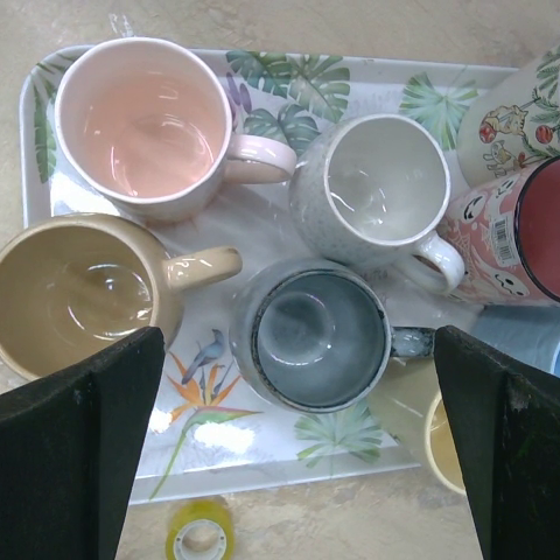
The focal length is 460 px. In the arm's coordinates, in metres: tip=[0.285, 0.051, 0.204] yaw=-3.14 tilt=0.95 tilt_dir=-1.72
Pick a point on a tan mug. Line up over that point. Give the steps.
Tan mug: pixel (79, 280)
Going straight down, the gripper lands at: (262, 322)
Offset right in the image: about -0.108 m
Offset up in the image: about 0.025 m
Image right, in the arm's axes = (cos(yaw), sin(yaw)) = (cos(-3.14), sin(-3.14)) = (-1.000, -0.002)
Image up, in the arm's axes = (-sin(yaw), cos(yaw)) = (0.002, -1.000)
Move = offset right * image right + offset up * image up = -0.108 * (-1.000, -0.002) + 0.025 * (0.002, -1.000) = (0.108, -0.025) m
Target = tip + move = (0.285, 0.051) + (0.108, -0.025) = (0.393, 0.026) m
Distance to move = sqrt(0.108^2 + (-0.025)^2) = 0.111 m
Lined up before moving (within 0.02 m)? 0.111 >= 0.02, so no
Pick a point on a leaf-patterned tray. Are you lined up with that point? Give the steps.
Leaf-patterned tray: pixel (217, 440)
Going straight down, the gripper lands at: (262, 322)
Offset right in the image: about -0.021 m
Offset up in the image: about -0.087 m
Image right, in the arm's axes = (cos(yaw), sin(yaw)) = (cos(-3.14), sin(-3.14)) = (-1.000, -0.002)
Image up, in the arm's axes = (-sin(yaw), cos(yaw)) = (0.002, -1.000)
Move = offset right * image right + offset up * image up = -0.021 * (-1.000, -0.002) + (-0.087) * (0.002, -1.000) = (0.021, 0.087) m
Target = tip + move = (0.285, 0.051) + (0.021, 0.087) = (0.306, 0.138) m
Distance to move = sqrt(0.021^2 + 0.087^2) = 0.089 m
Lined up (within 0.02 m)? 0.089 >= 0.02, so no
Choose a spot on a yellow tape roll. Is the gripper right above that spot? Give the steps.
Yellow tape roll: pixel (204, 516)
Going straight down, the gripper lands at: (262, 322)
Offset right in the image: about -0.031 m
Offset up in the image: about -0.137 m
Image right, in the arm's axes = (cos(yaw), sin(yaw)) = (cos(-3.14), sin(-3.14)) = (-1.000, -0.002)
Image up, in the arm's axes = (-sin(yaw), cos(yaw)) = (0.002, -1.000)
Move = offset right * image right + offset up * image up = -0.031 * (-1.000, -0.002) + (-0.137) * (0.002, -1.000) = (0.031, 0.137) m
Target = tip + move = (0.285, 0.051) + (0.031, 0.137) = (0.316, 0.188) m
Distance to move = sqrt(0.031^2 + 0.137^2) = 0.140 m
Lined up (within 0.02 m)? 0.140 >= 0.02, so no
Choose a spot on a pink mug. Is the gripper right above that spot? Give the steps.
Pink mug: pixel (546, 233)
Going straight down, the gripper lands at: (262, 322)
Offset right in the image: about 0.203 m
Offset up in the image: about 0.058 m
Image right, in the arm's axes = (cos(yaw), sin(yaw)) = (cos(-3.14), sin(-3.14)) = (-1.000, -0.002)
Image up, in the arm's axes = (-sin(yaw), cos(yaw)) = (0.002, -1.000)
Move = offset right * image right + offset up * image up = 0.203 * (-1.000, -0.002) + 0.058 * (0.002, -1.000) = (-0.203, -0.058) m
Target = tip + move = (0.285, 0.051) + (-0.203, -0.058) = (0.082, -0.007) m
Distance to move = sqrt((-0.203)^2 + (-0.058)^2) = 0.211 m
Lined up (within 0.02 m)? 0.211 >= 0.02, so no
